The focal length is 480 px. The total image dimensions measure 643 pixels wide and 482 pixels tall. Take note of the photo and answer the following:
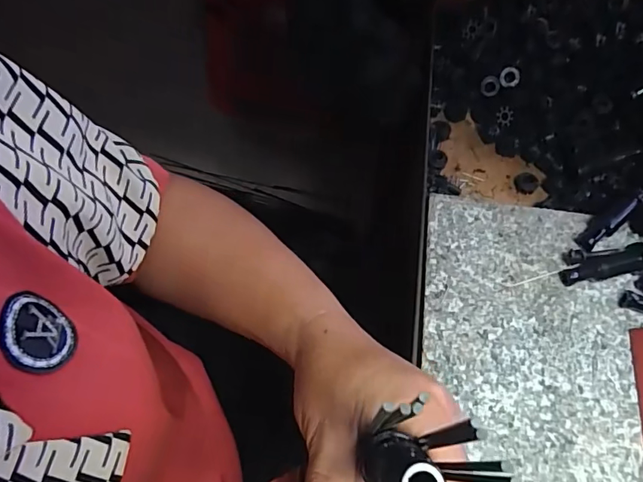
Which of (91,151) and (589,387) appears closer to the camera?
(91,151)

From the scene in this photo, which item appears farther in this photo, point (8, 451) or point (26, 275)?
point (26, 275)

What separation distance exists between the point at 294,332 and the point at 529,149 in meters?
0.302

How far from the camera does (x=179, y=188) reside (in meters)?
0.347

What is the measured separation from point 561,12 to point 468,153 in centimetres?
17.6

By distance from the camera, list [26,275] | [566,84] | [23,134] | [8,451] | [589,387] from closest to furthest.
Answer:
[8,451]
[26,275]
[23,134]
[589,387]
[566,84]

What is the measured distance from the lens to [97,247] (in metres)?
0.286

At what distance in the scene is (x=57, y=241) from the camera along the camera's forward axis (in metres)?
0.254

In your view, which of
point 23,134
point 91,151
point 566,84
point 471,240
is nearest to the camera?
point 23,134

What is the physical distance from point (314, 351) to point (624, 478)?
23.2 cm

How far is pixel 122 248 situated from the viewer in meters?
0.297

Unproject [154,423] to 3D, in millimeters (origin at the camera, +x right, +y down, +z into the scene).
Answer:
(-90, 99, 265)

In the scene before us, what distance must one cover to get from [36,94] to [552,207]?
374 millimetres

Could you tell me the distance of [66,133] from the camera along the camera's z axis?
0.269m

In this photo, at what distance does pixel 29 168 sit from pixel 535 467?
0.339 meters

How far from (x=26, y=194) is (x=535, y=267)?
338 millimetres

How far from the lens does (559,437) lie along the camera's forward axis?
0.310 meters

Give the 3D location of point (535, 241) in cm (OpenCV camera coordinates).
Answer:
(17.3, 0.0, 37.8)

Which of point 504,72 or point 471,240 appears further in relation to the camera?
point 504,72

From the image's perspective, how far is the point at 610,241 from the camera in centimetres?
37.8

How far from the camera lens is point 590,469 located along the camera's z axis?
0.301 m

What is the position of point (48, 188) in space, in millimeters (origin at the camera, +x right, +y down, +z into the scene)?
(-135, -26, 246)

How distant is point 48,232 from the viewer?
24.7 cm
